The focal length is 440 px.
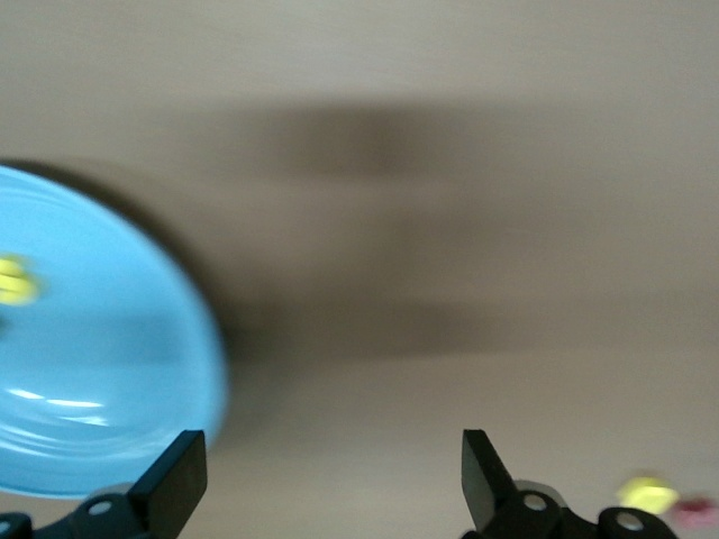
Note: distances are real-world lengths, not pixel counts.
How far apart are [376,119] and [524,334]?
5.49 inches

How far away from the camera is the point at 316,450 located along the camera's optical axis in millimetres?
274

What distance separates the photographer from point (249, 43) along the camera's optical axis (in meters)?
0.178

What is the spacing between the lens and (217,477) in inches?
11.16

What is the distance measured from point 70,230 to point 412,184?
6.42 inches

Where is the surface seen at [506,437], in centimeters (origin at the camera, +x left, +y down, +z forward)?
(-9.0, 10.2, 27.2)

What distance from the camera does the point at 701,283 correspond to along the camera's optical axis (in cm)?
22.8

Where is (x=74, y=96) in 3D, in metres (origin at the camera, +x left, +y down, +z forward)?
(0.124, -0.077, 0.185)

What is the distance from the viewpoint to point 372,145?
0.644 feet

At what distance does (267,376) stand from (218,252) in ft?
0.260

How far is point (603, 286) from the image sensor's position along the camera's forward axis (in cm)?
22.8

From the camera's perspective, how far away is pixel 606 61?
18.3 centimetres

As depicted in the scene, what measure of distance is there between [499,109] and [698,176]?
0.339 feet

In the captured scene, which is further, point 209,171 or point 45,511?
point 45,511

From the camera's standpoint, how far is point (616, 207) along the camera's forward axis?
0.210 metres

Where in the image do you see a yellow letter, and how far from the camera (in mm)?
(12, 281), 215 mm

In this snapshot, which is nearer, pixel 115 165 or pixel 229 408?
pixel 115 165

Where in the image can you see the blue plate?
[102,382]

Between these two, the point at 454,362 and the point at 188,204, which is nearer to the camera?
the point at 188,204
